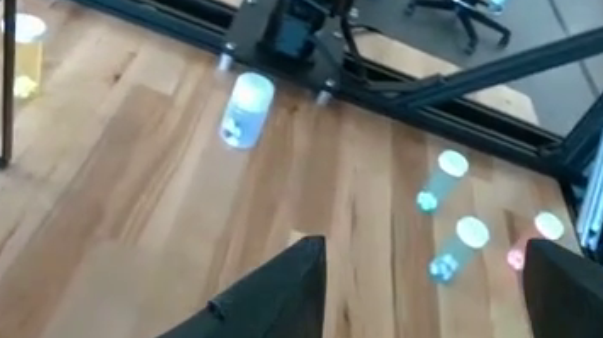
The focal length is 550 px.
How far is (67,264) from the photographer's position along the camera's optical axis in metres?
0.378

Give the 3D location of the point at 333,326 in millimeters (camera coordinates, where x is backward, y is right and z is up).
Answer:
(-403, 25, -115)

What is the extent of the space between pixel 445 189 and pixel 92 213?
29.7 centimetres

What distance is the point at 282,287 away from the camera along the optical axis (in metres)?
0.082

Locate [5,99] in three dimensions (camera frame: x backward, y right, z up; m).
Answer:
(-0.373, -0.181, 0.043)

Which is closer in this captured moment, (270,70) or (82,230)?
(82,230)

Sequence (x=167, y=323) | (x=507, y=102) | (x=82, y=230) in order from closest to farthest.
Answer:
(x=167, y=323) → (x=82, y=230) → (x=507, y=102)

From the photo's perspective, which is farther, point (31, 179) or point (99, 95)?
point (99, 95)

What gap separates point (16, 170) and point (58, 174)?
0.026 metres

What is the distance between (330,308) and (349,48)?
0.316 metres

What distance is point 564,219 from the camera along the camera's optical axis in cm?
59.1

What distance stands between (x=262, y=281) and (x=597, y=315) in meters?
0.049

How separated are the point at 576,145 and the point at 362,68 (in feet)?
0.889

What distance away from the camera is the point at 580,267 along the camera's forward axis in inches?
3.34

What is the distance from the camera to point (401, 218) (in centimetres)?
50.7

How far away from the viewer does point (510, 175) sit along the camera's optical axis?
2.021 ft

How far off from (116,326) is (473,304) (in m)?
0.279

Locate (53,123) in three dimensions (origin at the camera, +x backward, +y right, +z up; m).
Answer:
(-0.459, -0.189, 0.036)

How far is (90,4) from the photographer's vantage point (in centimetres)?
57.9

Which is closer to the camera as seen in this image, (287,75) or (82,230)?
(82,230)

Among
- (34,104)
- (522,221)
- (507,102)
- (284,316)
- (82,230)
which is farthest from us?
(507,102)

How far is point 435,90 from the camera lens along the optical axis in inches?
23.37

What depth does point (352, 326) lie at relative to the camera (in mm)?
408
